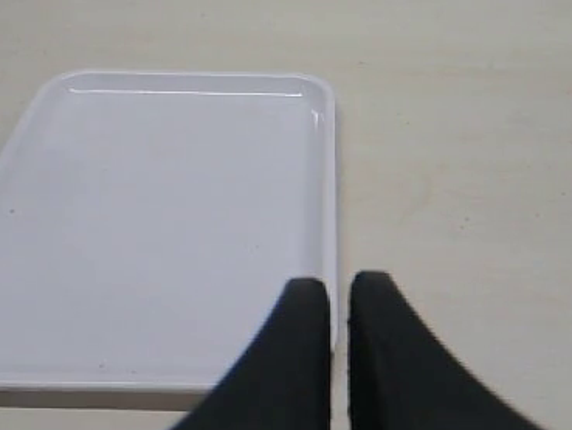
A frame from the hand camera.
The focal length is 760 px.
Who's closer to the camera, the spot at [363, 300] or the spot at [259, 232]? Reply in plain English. The spot at [363, 300] is closest.
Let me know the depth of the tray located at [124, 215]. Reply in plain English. About 43.3cm.
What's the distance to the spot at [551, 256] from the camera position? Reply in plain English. That's 41.3cm.
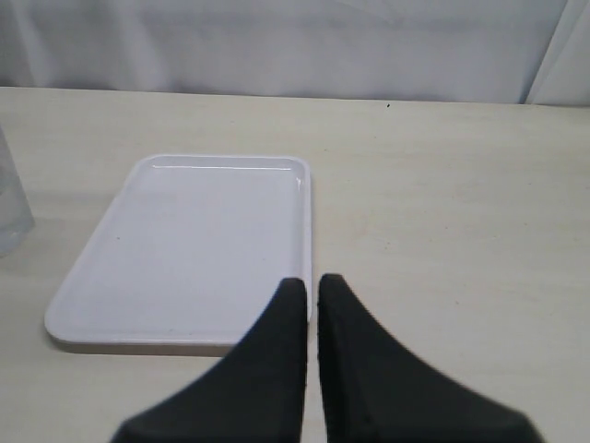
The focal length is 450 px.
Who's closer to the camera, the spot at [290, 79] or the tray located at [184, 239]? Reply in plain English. The tray located at [184, 239] is closest.
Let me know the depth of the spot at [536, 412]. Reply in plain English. About 30.2cm.
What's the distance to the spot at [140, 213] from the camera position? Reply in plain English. That's 46.1cm.
